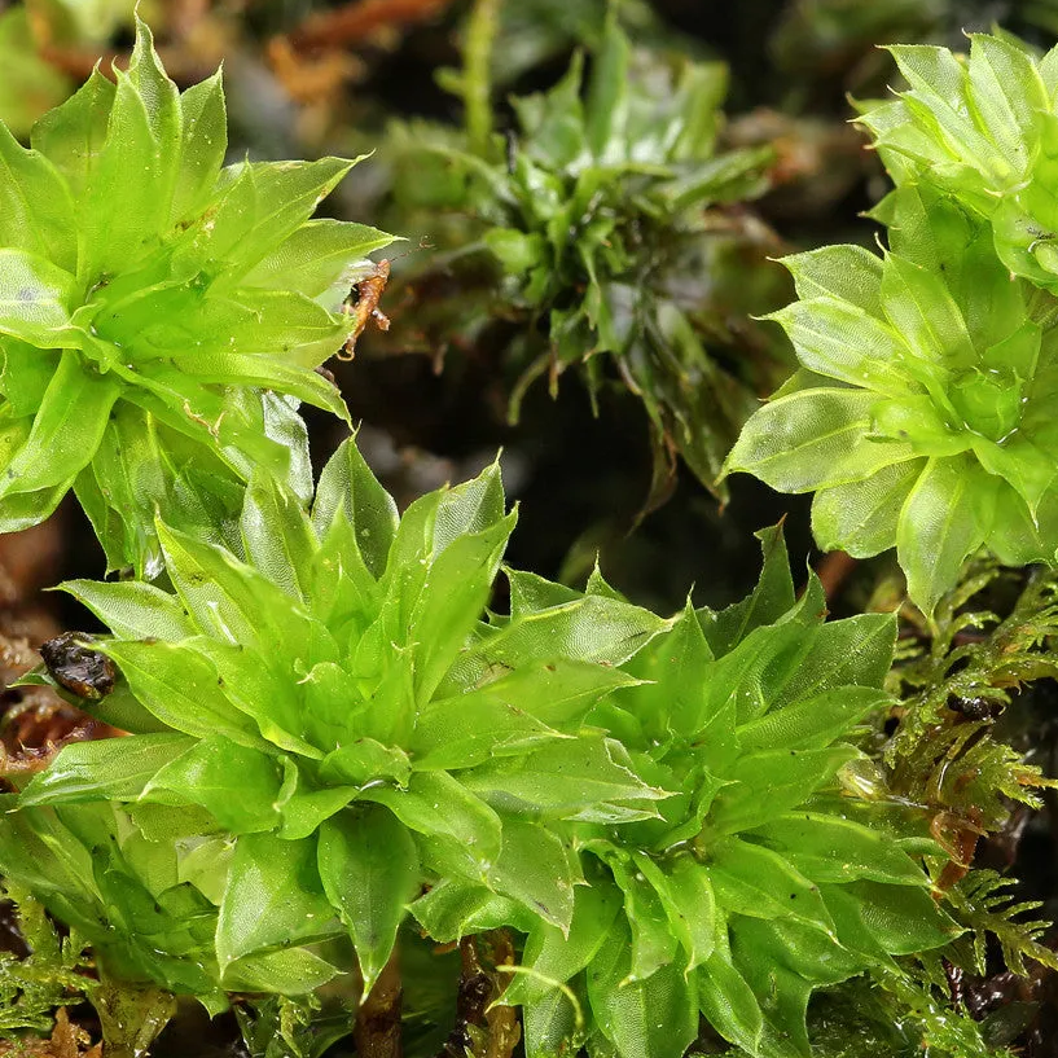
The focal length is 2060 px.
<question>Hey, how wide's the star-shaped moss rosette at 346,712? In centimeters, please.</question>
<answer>1.6 cm.</answer>
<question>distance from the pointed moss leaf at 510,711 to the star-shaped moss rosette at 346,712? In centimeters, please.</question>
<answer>0.4 cm.</answer>
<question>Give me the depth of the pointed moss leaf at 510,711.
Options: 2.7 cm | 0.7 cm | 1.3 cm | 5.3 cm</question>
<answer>5.3 cm</answer>
